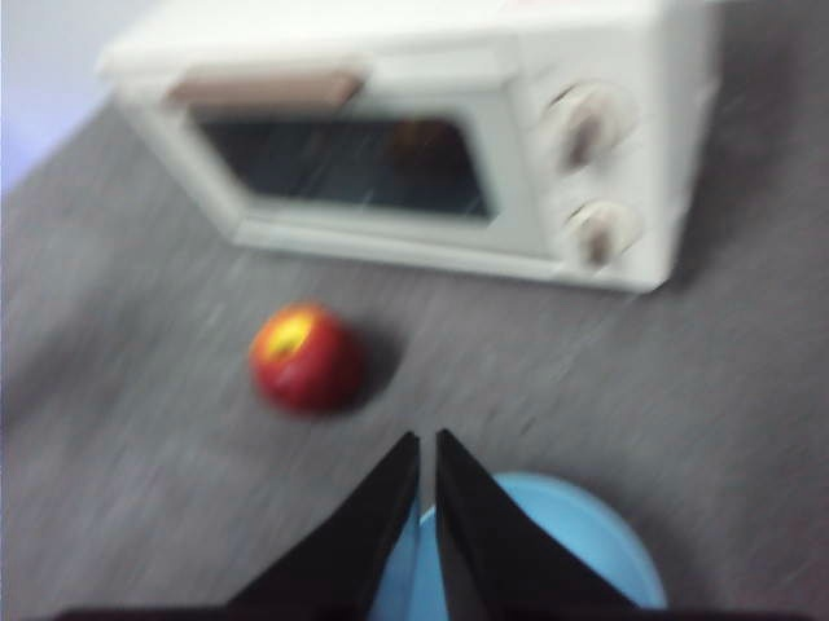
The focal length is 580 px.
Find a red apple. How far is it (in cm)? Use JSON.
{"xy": [303, 357], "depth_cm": 36.3}
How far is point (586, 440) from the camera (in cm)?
34.2
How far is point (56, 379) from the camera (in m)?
0.511
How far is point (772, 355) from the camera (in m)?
0.342
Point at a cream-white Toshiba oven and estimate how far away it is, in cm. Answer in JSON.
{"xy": [415, 141], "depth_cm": 34.6}
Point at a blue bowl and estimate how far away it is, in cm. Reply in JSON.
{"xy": [590, 531], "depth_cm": 27.5}
